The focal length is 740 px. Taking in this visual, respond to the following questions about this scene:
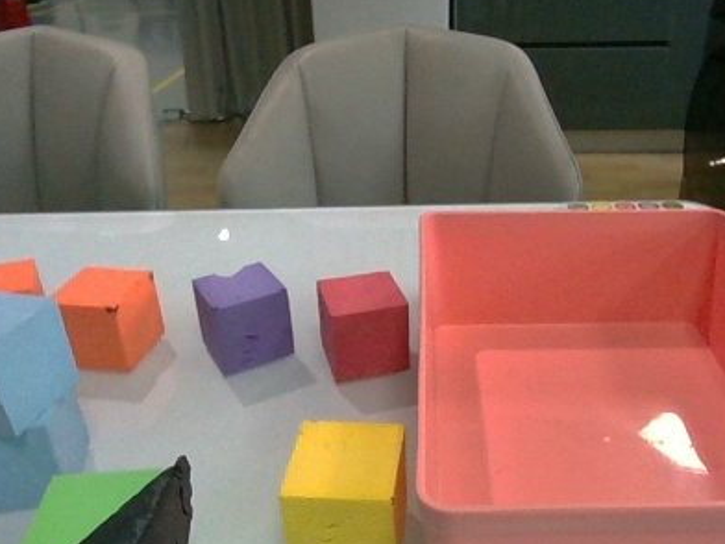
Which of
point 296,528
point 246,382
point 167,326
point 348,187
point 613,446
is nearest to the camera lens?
point 296,528

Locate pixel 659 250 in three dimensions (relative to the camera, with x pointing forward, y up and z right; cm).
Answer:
(58.4, 1.7, 24.0)

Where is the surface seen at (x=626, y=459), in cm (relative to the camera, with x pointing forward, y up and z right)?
(46.8, -12.3, 17.3)

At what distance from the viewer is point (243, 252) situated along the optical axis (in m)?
0.797

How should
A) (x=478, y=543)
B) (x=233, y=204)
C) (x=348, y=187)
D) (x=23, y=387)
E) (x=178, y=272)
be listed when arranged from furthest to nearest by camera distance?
(x=348, y=187) → (x=233, y=204) → (x=178, y=272) → (x=23, y=387) → (x=478, y=543)

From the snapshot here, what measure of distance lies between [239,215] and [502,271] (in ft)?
1.279

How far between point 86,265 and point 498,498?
1.733 ft

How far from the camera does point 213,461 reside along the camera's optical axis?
1.634 ft

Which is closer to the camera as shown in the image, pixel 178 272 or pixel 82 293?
pixel 82 293

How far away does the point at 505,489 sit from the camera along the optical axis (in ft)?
1.486

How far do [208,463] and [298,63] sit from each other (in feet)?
2.309

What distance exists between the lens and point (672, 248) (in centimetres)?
58.3

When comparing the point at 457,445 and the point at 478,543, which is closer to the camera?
the point at 478,543

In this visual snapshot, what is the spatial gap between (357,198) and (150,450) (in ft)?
2.136

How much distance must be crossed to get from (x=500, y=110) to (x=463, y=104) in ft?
0.176

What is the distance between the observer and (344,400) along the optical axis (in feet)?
1.799

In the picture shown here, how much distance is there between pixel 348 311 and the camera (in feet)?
1.780

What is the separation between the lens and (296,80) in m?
1.054

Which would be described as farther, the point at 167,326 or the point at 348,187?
the point at 348,187

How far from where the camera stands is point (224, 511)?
0.454 metres

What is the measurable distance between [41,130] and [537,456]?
0.912 meters

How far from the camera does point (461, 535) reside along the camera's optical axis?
1.026 ft

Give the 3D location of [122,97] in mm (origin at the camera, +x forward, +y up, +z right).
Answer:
(1035, 237, -325)
